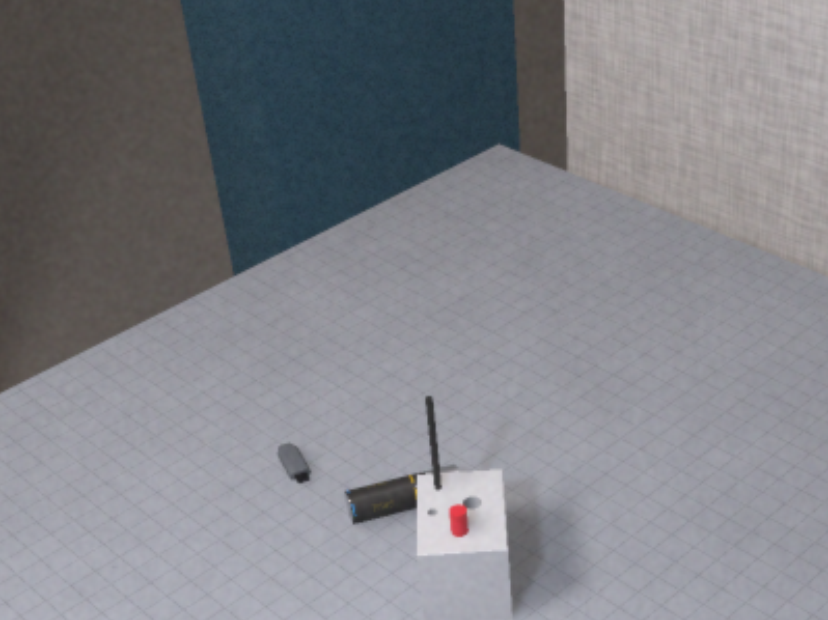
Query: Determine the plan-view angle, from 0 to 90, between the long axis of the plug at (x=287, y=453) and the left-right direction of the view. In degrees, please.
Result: approx. 68 degrees
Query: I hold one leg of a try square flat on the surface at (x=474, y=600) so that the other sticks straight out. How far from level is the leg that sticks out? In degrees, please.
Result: approx. 0 degrees
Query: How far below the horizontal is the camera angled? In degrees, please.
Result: approx. 32 degrees
